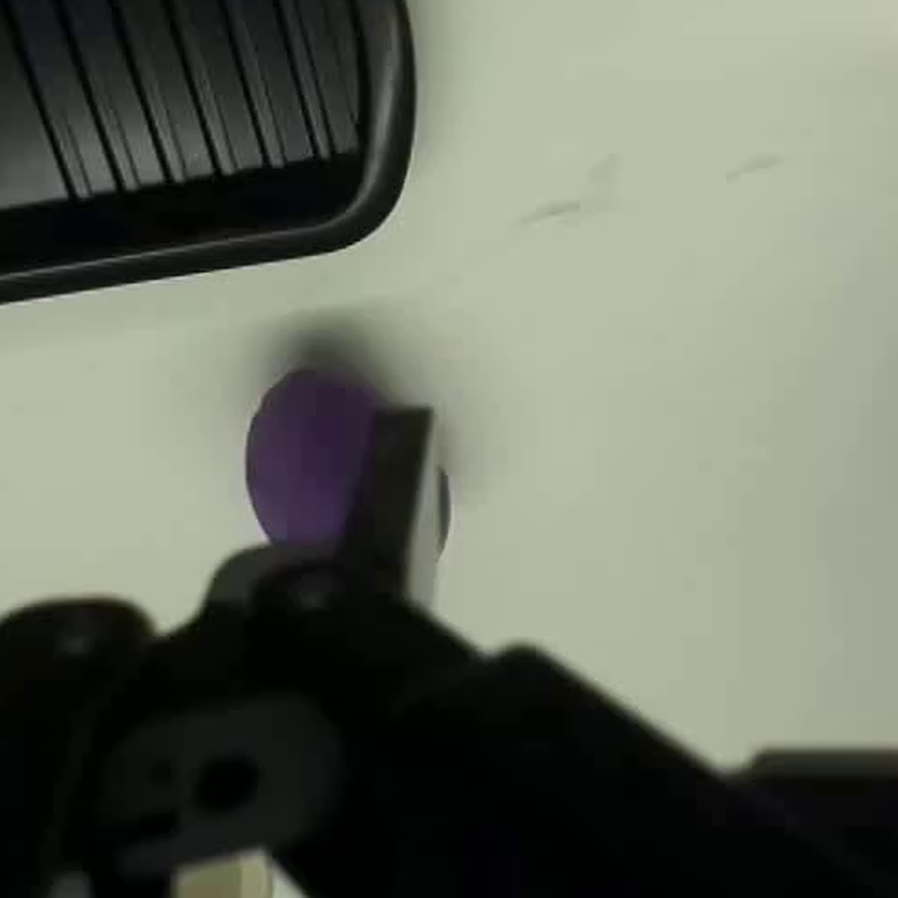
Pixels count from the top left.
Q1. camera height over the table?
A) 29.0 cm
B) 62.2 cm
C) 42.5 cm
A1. C) 42.5 cm

